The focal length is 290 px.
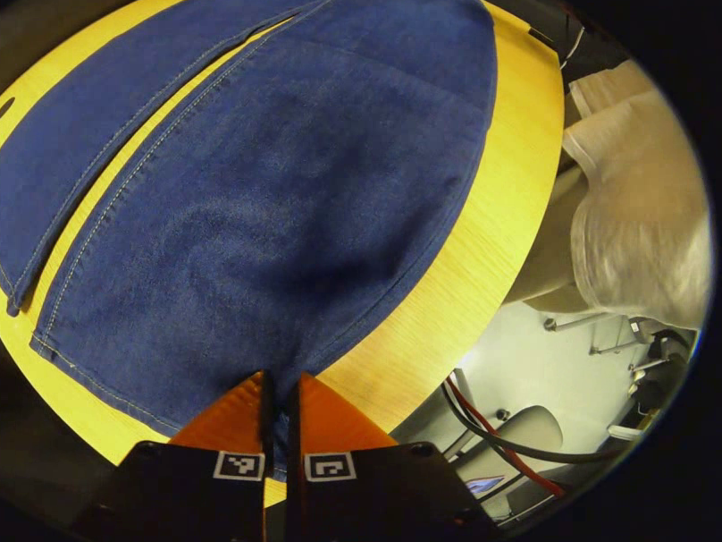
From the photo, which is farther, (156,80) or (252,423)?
(156,80)

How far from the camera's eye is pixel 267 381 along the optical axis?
0.392 ft

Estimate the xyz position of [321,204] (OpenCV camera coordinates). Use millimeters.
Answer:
(-19, -37, 135)

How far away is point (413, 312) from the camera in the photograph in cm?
14.8

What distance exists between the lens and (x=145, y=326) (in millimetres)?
114

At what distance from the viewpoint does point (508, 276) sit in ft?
0.536

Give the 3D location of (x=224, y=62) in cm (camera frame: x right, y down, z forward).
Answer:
(-8.3, -17.1, 13.4)

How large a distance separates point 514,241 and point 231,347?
0.178 metres

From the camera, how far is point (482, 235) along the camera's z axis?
0.522 ft

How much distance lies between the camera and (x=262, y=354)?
12.7 centimetres

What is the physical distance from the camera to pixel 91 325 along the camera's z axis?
0.106 m

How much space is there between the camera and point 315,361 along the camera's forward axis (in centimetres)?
13.3

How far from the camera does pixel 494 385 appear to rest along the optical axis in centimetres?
101.9

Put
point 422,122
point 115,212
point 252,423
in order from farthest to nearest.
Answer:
point 422,122
point 115,212
point 252,423

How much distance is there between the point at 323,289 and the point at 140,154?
0.144 meters

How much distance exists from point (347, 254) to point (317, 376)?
0.071 m

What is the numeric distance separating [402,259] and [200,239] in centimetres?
10.1

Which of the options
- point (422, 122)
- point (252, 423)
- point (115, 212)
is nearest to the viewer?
point (252, 423)

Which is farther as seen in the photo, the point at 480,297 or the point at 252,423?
the point at 480,297

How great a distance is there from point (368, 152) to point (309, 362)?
127mm

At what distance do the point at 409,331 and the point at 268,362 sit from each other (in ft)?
0.243

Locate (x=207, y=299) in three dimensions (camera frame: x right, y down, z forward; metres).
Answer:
(-0.073, 0.016, 0.122)

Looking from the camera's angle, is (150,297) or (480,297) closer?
(150,297)
